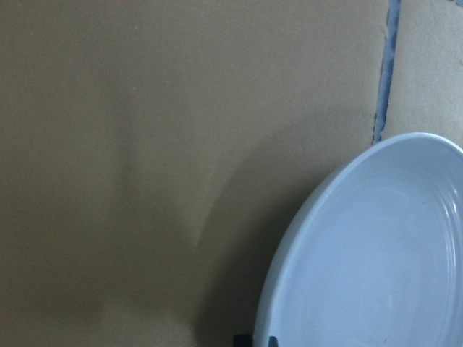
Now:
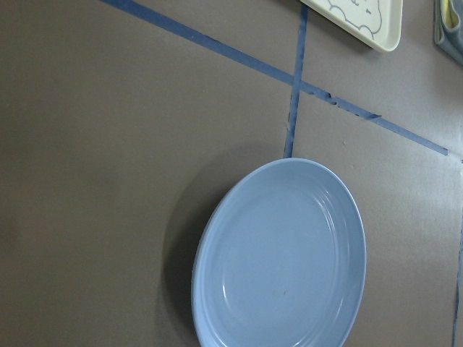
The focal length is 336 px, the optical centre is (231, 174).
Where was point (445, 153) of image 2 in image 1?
out of view
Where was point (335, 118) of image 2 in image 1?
[453, 23]
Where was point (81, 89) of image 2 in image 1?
out of view
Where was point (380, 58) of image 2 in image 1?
out of view
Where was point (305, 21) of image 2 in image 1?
out of view
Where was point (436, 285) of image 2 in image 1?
out of view
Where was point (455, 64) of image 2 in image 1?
out of view
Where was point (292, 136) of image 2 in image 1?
[392, 52]
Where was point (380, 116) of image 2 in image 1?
out of view
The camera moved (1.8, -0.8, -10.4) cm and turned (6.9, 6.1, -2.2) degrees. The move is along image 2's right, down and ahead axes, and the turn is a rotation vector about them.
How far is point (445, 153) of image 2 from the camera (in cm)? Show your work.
Match in image 1: out of view, so can't triangulate
Estimated depth ≈ 49.4 cm
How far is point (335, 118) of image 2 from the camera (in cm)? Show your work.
Match in image 1: (453, 23)
Lens distortion: small
With the camera's turn undone = (453, 23) rotated by (-6.9, -6.1, 2.2) degrees = (401, 84)
Shift in x = 401 - 335 = 66 px
Pixels from centre = 401 - 231 = 170 px
Depth = (focal length × move right - pixels from centre × move ahead) / shift = (336 × 1.8 - 170 × (-10.4)) / 66 = (604.8 - (-1768)) / 66 = 2372.8 / 66 = 36.0 cm
